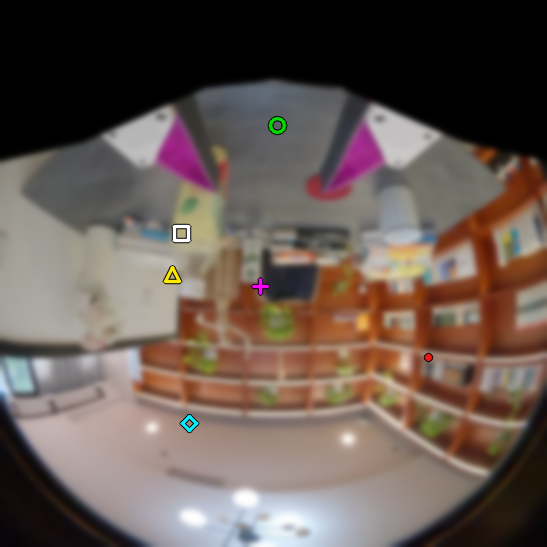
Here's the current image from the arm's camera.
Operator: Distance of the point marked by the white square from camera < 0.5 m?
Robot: Yes.
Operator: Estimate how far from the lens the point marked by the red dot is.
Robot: Roughly 1.325 m from the viewpoint.
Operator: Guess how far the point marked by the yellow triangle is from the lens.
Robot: Estimated at 1.368 m.
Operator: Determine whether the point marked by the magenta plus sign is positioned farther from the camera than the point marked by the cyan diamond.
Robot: No.
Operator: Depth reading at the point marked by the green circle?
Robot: Depth: 0.226 m.
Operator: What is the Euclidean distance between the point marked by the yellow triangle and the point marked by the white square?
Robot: 1.292 m or so.
